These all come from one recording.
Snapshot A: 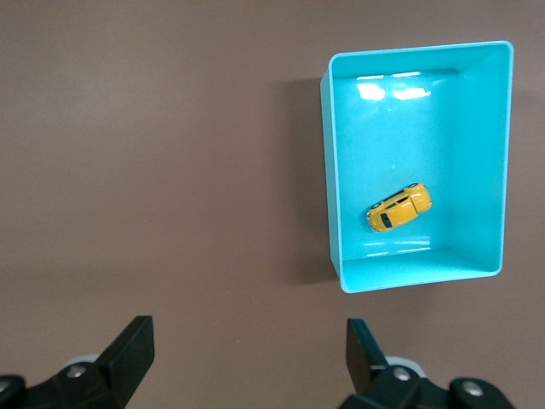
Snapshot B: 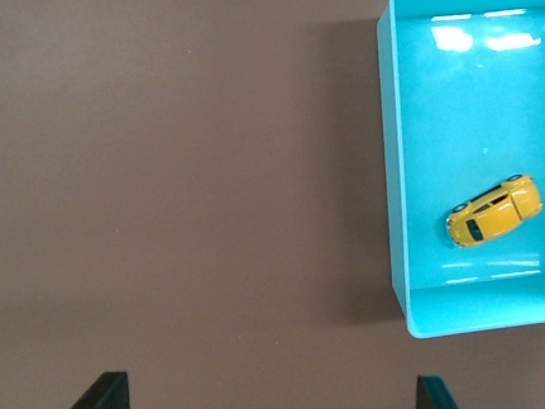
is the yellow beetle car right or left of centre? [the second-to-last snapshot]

right

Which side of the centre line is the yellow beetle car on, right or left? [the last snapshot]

right

